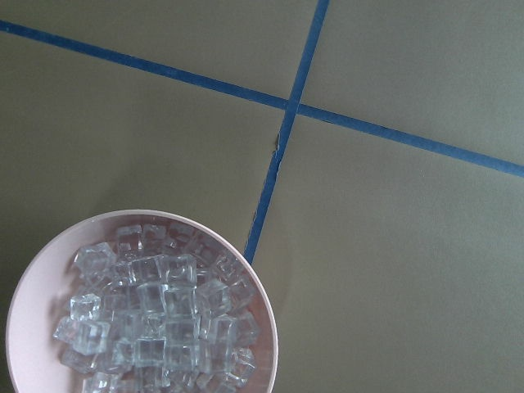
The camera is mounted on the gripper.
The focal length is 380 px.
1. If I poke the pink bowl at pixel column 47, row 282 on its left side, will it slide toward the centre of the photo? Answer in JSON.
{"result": "yes"}
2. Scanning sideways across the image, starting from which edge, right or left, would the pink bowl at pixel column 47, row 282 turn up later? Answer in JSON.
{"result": "right"}
